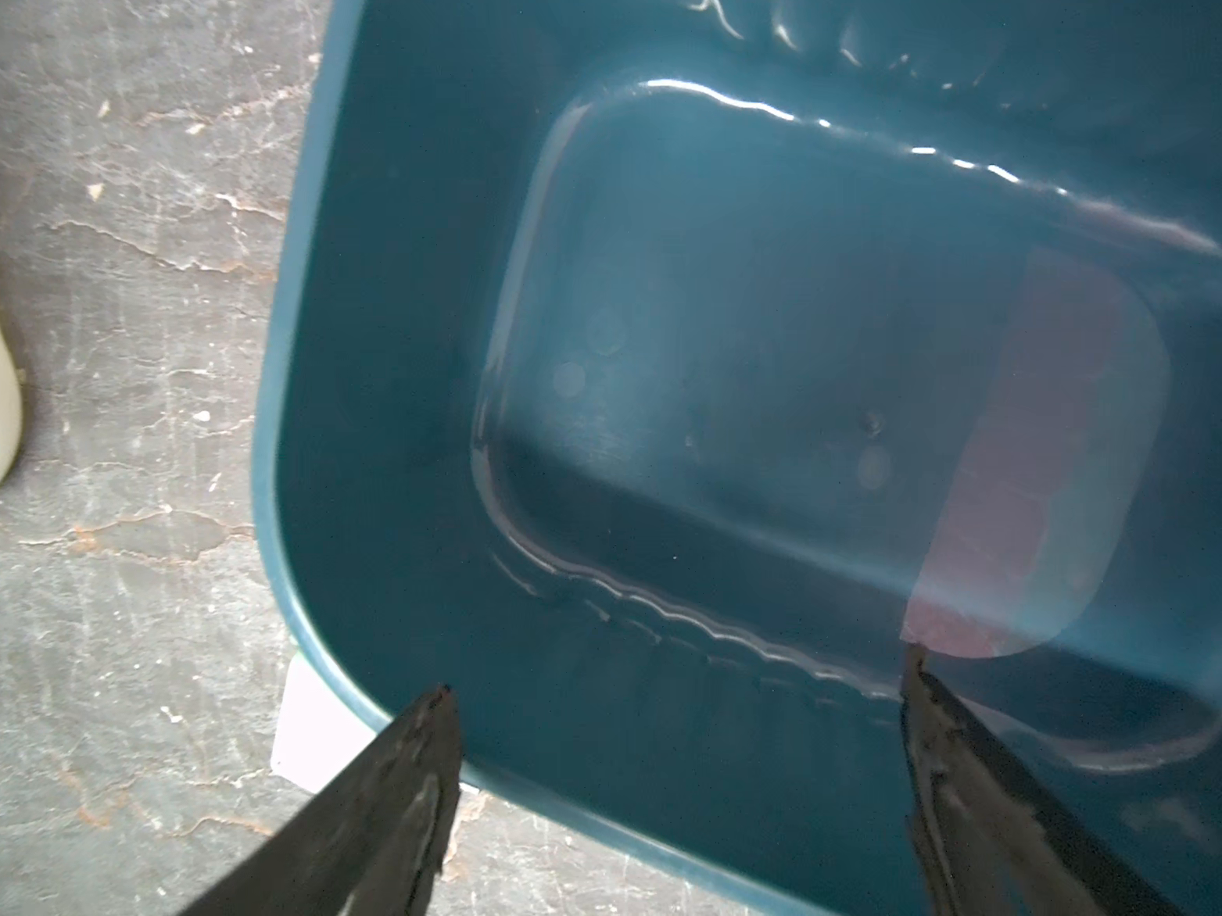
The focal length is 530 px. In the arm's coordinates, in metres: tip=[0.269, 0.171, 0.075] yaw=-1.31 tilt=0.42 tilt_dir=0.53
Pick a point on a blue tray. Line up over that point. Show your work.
Blue tray: pixel (818, 324)
Spot straight below the gripper: (702, 610)
Error right in the image ≈ 0.031 m
Error up in the image ≈ 0.078 m
Image right, in the arm's axes = (cos(yaw), sin(yaw)) = (cos(-1.31), sin(-1.31)) = (0.258, -0.966)
Image up, in the arm's axes = (-sin(yaw), cos(yaw)) = (0.966, 0.258)
Move = error right * image right + error up * image up = 0.031 * (0.258, -0.966) + 0.078 * (0.966, 0.258) = (0.083, -0.010) m
Goal = tip + move = (0.269, 0.171) + (0.083, -0.010) = (0.352, 0.161) m
Length of the move = sqrt(0.083^2 + (-0.010)^2) = 0.084 m
Lined up already (within 0.02 m)? 0.084 >= 0.02, so no
